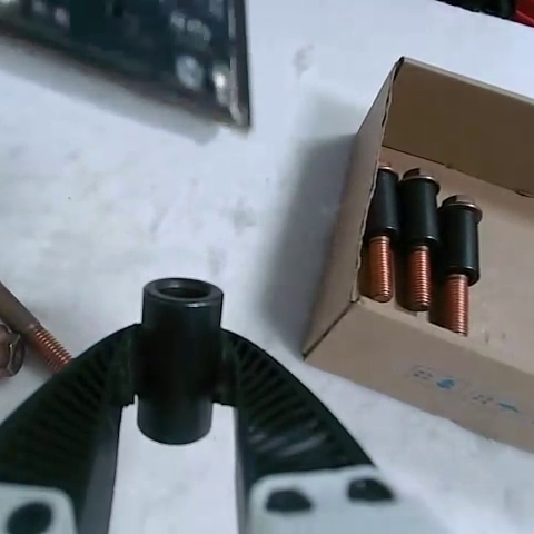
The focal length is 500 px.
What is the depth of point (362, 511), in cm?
7.1
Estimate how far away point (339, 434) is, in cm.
8.9
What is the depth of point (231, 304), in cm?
21.4
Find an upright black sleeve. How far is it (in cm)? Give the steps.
Pixel: (183, 323)
Edges: (183, 278), (183, 444)
Span in the image = 444 - 278 = 166 px
True span ~ 4.3 cm
Distance = focal length * true span / span in the image = 500 * 4.3 / 166 = 13.0 cm
